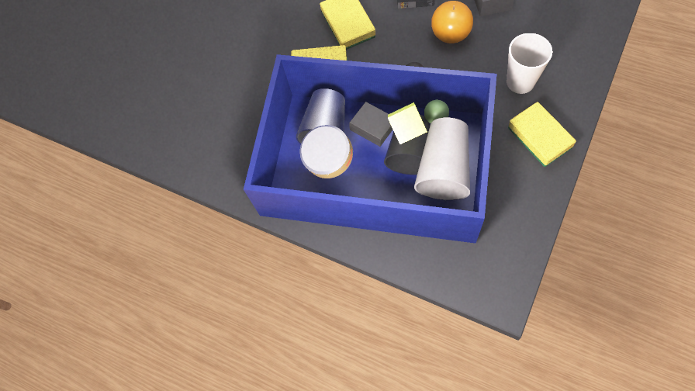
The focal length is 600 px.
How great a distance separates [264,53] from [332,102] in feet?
0.775

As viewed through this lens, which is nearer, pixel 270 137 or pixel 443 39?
pixel 270 137

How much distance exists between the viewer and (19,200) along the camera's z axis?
7.167 feet

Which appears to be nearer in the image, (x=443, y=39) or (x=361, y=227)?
(x=361, y=227)

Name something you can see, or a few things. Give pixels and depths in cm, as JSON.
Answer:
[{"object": "sponge", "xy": [541, 134], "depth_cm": 105.2}, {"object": "block", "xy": [406, 123], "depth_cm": 96.2}, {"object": "cup", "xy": [528, 56], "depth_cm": 109.6}, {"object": "can", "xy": [326, 151], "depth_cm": 98.3}]

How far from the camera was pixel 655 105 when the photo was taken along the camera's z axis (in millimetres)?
2108

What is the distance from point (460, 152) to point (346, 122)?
0.262 meters

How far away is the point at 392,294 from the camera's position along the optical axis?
1.932m

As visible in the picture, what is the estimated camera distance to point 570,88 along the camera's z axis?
111.3 centimetres

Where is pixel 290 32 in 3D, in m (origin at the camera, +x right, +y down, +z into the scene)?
(-0.116, -0.330, 1.219)

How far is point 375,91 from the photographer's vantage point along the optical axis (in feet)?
3.598

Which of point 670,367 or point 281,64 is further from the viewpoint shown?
point 670,367

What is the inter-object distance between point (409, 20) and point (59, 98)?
0.722m

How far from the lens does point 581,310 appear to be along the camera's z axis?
186.1 centimetres

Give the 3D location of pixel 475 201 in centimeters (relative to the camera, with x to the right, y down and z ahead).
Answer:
(21.6, 1.0, 101.7)

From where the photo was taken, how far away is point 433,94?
107.2cm

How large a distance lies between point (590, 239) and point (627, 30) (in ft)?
3.118

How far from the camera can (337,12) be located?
1.196m
